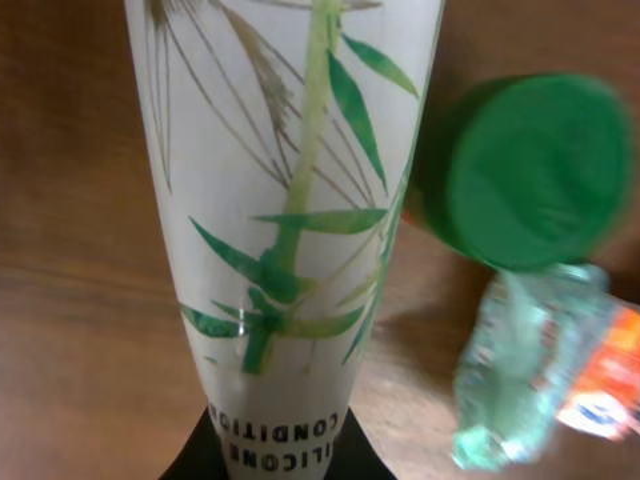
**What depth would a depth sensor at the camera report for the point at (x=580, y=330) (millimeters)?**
The camera is 225 millimetres from the point at (x=580, y=330).

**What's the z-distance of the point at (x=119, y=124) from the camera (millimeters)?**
Roughly 193 millimetres from the viewpoint.

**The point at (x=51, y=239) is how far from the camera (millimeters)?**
199 millimetres from the camera.

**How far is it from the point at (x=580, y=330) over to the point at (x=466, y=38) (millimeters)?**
Looks like 155 millimetres.

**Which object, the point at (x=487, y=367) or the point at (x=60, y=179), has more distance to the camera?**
The point at (x=487, y=367) is the more distant one.

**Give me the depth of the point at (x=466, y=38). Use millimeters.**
The camera is 218 millimetres from the point at (x=466, y=38).

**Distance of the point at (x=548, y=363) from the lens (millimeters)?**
221 millimetres or so.

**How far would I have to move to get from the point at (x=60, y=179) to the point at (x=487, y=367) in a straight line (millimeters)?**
roughly 236 millimetres

